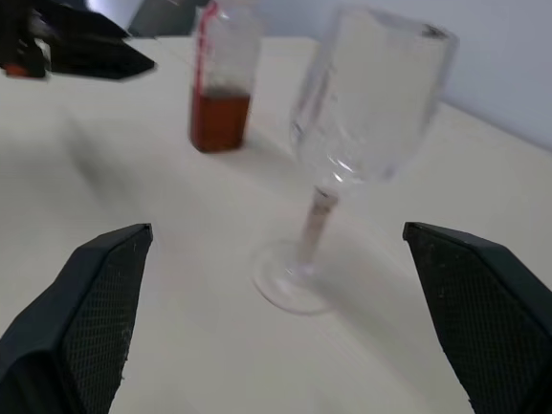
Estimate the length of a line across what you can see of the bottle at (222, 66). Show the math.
Real size ~ 5.8 cm
Edges: (196, 62), (255, 72)
Size in the image = sqrt((255 - 196)**2 + (72 - 62)**2) = 60 px
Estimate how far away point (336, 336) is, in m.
0.232
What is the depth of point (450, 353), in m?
0.083
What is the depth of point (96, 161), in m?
0.345
